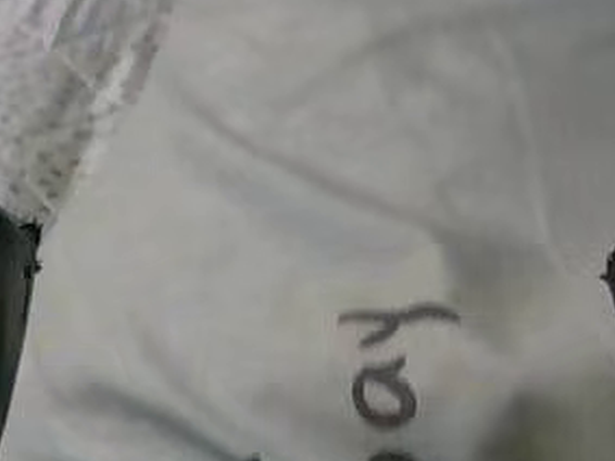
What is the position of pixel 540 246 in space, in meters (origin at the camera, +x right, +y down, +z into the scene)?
(0.057, 0.004, 0.224)

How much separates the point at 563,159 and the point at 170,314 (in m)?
0.118

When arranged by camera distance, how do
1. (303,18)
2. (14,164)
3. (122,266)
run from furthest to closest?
(14,164)
(303,18)
(122,266)

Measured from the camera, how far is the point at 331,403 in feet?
0.669

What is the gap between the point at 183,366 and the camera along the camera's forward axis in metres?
0.224

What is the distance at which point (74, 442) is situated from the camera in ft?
0.784

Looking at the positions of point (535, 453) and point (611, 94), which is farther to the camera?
point (611, 94)

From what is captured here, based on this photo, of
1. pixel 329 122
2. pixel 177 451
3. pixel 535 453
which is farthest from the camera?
pixel 329 122

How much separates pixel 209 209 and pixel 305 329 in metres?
0.056

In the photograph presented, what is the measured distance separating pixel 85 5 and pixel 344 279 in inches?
20.91

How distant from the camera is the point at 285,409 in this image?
20.8 centimetres

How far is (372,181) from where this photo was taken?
10.03 inches

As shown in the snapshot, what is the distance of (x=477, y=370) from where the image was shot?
0.196 meters

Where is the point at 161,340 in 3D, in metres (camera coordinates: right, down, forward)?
(-0.038, 0.029, 0.231)

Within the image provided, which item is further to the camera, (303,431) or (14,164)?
(14,164)

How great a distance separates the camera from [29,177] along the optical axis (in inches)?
20.01

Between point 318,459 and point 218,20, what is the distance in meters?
0.185

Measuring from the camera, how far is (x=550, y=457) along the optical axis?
18.6 centimetres

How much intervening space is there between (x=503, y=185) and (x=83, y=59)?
0.443 metres

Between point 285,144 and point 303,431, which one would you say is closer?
point 303,431

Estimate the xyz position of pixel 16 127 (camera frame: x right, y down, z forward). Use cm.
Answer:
(-18.4, -6.5, 54.7)

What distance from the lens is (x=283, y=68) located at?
303mm

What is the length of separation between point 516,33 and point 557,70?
26mm
